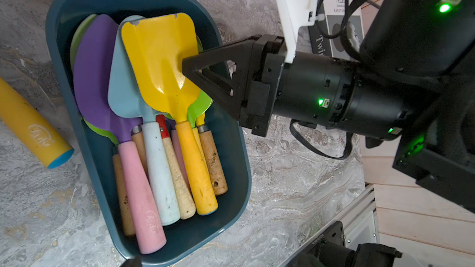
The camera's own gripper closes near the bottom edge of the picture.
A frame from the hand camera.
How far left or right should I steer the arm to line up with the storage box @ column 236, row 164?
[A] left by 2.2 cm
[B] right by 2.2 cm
B
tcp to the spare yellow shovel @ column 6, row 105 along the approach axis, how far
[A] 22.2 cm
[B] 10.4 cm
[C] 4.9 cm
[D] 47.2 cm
B
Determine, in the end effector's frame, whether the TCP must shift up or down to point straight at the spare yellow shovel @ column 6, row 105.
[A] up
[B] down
A
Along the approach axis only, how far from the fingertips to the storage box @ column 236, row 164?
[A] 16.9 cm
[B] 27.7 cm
A
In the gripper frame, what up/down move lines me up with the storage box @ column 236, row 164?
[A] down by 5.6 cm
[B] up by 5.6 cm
A
